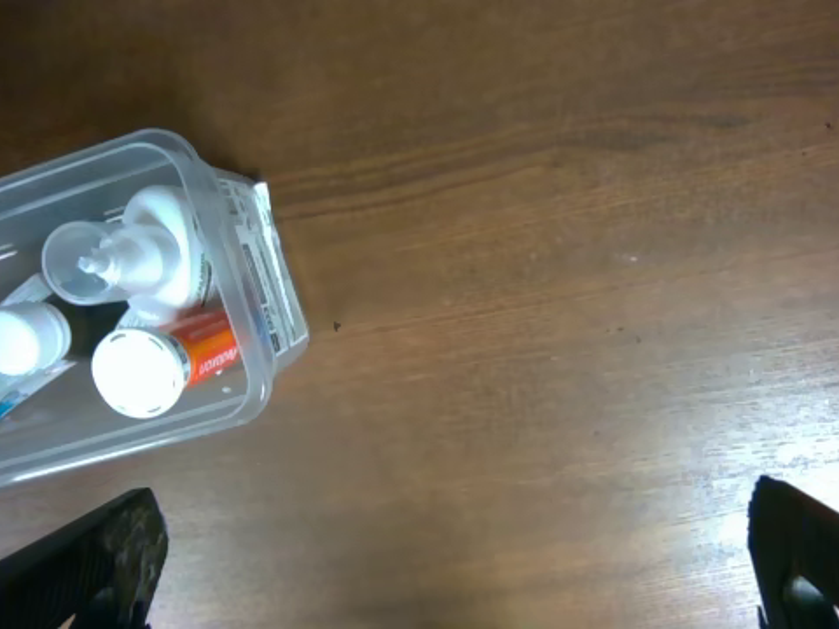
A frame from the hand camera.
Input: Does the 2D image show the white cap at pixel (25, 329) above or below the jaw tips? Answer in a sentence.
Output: In the 2D image, the white cap at pixel (25, 329) is above the jaw tips.
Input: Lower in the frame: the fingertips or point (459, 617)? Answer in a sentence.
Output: In the frame, point (459, 617) appears lower than the fingertips.
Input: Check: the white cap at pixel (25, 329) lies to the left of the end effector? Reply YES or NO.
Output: YES.
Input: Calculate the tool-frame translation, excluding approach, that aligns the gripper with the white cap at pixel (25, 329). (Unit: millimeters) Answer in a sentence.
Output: The sideways and vertical offset from the gripper's axis to the white cap at pixel (25, 329) is 174 millimeters to the left and 34 millimeters down.
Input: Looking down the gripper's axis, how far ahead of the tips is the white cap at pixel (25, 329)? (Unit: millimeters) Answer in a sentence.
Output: Measured along the approach axis, the fingertips are short of the white cap at pixel (25, 329) by 141 millimeters.
